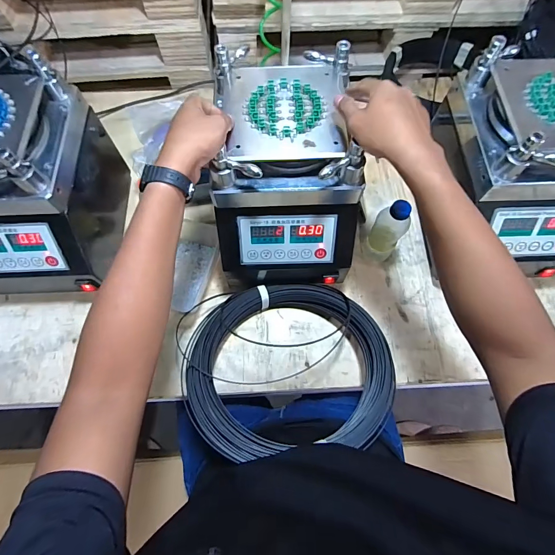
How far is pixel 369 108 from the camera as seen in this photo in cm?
37.8

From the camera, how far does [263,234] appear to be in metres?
0.522

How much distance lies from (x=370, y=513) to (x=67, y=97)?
0.682 metres

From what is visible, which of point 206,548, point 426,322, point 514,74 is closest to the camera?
point 206,548

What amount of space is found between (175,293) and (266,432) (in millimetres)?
304

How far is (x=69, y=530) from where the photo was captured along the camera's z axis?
0.742ft

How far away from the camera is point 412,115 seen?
36.5cm

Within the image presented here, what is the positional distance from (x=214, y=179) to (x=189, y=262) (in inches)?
10.36

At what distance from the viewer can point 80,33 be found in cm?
85.1

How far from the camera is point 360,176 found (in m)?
0.455

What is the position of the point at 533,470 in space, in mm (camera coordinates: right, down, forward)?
(199, 150, 257)

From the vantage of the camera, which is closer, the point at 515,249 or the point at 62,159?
the point at 62,159

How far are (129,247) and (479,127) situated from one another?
52.4cm

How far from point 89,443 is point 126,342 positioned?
0.294 feet

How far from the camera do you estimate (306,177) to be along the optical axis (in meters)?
0.455

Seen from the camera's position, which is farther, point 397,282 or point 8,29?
point 8,29

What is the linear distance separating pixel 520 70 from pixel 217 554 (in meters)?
0.695

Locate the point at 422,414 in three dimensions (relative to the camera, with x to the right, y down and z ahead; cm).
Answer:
(55.0, 51.9, 125.1)

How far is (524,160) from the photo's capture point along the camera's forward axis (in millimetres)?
432

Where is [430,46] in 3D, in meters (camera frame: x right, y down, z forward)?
(0.401, -0.603, 0.862)

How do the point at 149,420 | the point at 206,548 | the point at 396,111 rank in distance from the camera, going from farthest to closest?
the point at 149,420
the point at 396,111
the point at 206,548

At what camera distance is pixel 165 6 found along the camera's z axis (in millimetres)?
791

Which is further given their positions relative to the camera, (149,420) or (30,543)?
(149,420)
